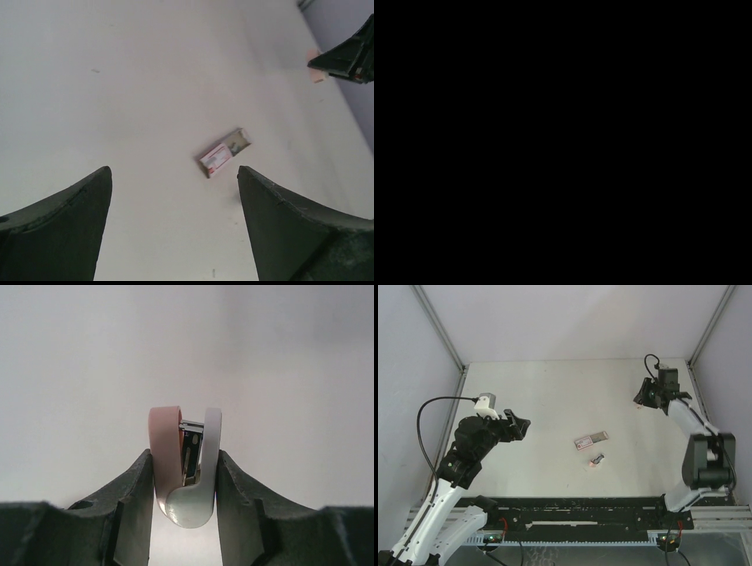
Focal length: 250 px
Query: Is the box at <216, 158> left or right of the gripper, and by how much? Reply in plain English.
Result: I need to move sideways to line up with the box at <216, 158>, and the move is 7.2 centimetres right.
